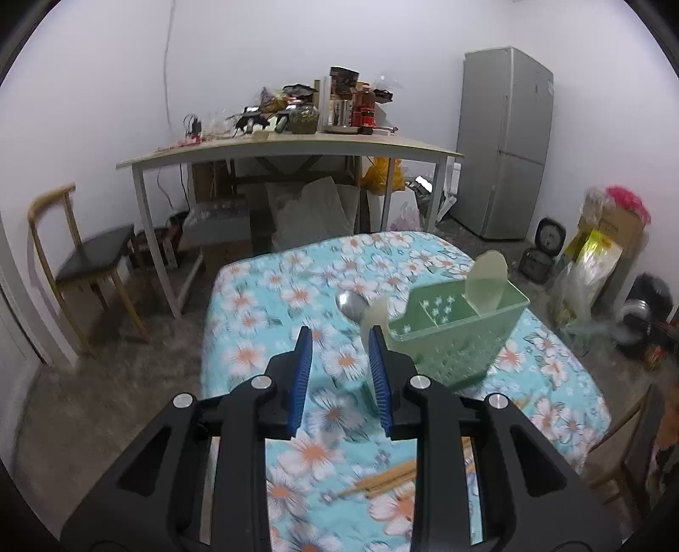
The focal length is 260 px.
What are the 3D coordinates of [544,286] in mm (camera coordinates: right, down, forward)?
(1394, 111, 1389)

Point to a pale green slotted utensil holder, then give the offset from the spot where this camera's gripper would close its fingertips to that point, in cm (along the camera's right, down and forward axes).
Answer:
[458, 340], offset (11.5, 3.4, 10.0)

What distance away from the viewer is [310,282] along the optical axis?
0.480 m

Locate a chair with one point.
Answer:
(85, 255)

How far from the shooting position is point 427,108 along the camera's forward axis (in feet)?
6.044

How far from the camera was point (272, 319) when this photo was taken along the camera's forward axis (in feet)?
1.287

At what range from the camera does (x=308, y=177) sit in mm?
1612

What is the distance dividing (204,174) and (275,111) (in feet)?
1.899

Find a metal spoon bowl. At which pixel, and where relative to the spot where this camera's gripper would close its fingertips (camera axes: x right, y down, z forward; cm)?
(352, 304), offset (1.2, -0.1, 12.6)

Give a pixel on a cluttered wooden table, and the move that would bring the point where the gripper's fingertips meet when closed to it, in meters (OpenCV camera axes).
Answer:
(289, 147), offset (-0.158, -0.409, 0.591)

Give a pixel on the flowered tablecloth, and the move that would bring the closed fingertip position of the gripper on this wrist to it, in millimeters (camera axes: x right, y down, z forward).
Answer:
(263,306), offset (-128, 25, 287)

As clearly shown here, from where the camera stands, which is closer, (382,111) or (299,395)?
(299,395)

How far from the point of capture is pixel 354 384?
30.7cm

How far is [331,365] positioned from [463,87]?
2.500m

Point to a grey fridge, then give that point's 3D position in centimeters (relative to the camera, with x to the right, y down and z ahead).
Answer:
(505, 145), at (120.0, -91.3, 146.4)

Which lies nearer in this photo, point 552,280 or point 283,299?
point 283,299

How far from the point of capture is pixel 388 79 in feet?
4.675

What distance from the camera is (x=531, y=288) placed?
1366mm

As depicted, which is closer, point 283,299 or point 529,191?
point 283,299

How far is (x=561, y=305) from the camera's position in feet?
3.320

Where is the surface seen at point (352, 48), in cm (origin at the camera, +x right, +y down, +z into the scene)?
(8.4, -171.6, 147.2)

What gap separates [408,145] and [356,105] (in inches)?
21.14

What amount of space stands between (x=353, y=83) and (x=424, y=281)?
1.524 meters
